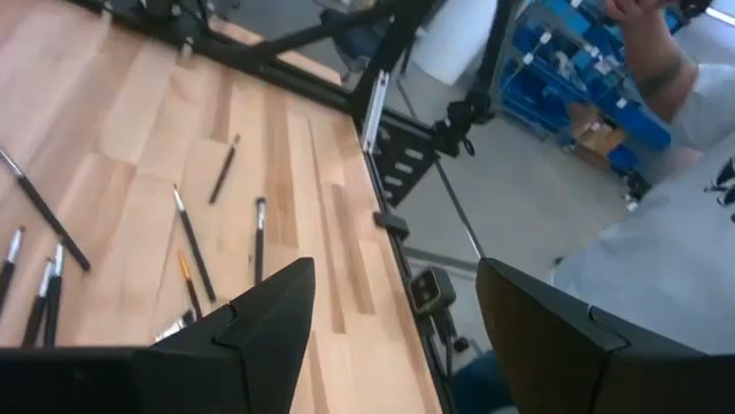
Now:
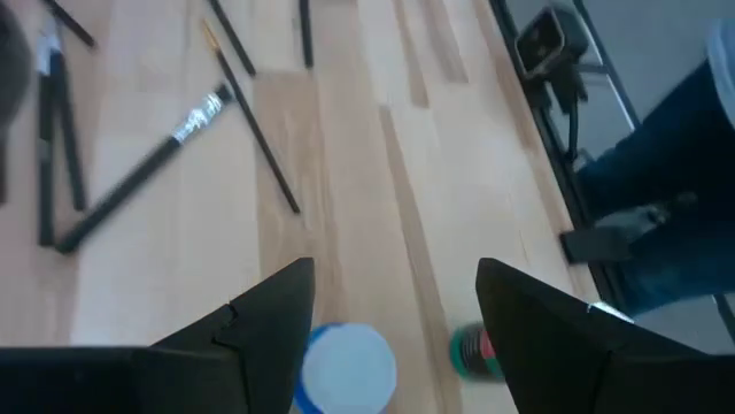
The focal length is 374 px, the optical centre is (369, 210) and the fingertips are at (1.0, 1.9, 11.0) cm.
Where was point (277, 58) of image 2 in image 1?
[234, 285]
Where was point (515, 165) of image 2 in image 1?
[407, 384]
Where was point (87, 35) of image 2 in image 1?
[86, 261]
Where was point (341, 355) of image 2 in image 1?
out of view
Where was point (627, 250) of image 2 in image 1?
out of view
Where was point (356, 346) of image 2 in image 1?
out of view
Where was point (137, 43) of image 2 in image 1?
[124, 270]
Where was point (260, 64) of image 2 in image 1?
[219, 291]
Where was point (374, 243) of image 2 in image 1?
out of view
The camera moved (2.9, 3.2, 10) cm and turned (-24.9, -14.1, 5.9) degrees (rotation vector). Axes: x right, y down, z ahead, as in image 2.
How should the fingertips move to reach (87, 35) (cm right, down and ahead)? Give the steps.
In image 1: (86, 261)
Lens distortion: small
Without the rotation = (86, 261) rotated by (24.9, 14.1, -5.9) degrees = (204, 120)
Shift in x = 204 - 87 = 117 px
Pixels from centre = 204 - 369 = -165 px
Depth = (focal length * move right - pixels from centre * move ahead) / shift = (374 * 2.9 - (-165) * 10) / 117 = (1084.6 - (-1650)) / 117 = 2734.6 / 117 = 23.4 cm
Right of the camera ≈ -17.9 cm
Down from the camera ≈ -11.1 cm
From the fingertips = (right, down, depth) - fingertips = (-17.9, -11.1, 23.4) - (1.0, 1.9, 11.0) = (-18.9, -13.0, 12.4) cm
Between the fingers? no
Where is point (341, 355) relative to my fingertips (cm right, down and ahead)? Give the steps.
In image 1: out of view, so can't triangulate
Depth by eye ≈ 12.0 cm
Right of the camera = (x - centre x) * depth / focal length = (341 - 369) * 12.0 / 374 = -0.9 cm
Down from the camera = (y - centre y) * depth / focal length = (355 - 210) * 12.0 / 374 = 4.7 cm
From the fingertips = (right, down, depth) - fingertips = (-0.9, 4.7, 12.0) - (1.0, 1.9, 11.0) = (-1.9, 2.8, 1.0) cm
Between the fingers? no
